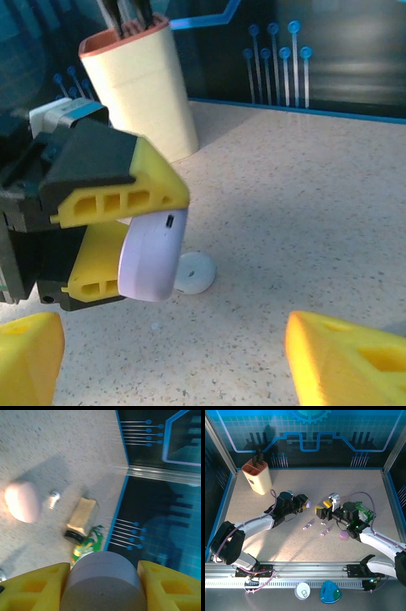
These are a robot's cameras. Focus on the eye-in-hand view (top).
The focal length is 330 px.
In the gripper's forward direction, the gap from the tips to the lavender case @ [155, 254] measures 6.0 centimeters.
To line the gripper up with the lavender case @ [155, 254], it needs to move 0.8 centimeters to the left.
